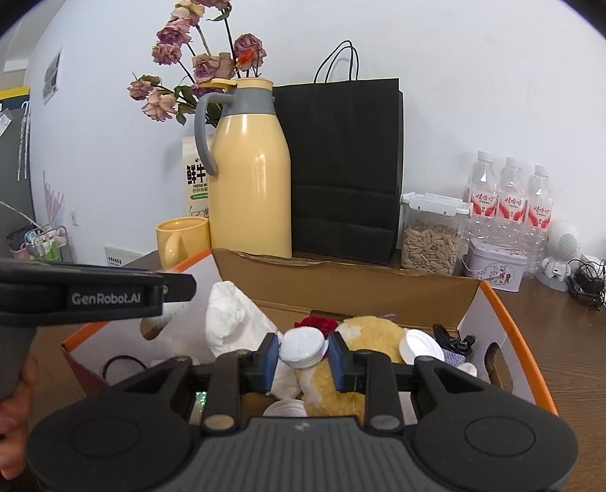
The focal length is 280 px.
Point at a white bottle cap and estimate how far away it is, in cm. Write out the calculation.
Position in the image: (303, 347)
Edge pixels: (304, 326), (304, 368)
Span in the image = 368 - 326 = 42 px
Real span ≈ 2.3 cm
Distance from the camera = focal length * real span / span in the image = 280 * 2.3 / 42 = 15.3 cm
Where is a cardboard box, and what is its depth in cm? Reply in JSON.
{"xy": [289, 289], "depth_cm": 33.1}
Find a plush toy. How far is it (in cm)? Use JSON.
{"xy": [364, 332], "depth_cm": 18.3}
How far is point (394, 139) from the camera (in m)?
0.399
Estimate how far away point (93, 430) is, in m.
0.042
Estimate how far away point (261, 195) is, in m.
0.405
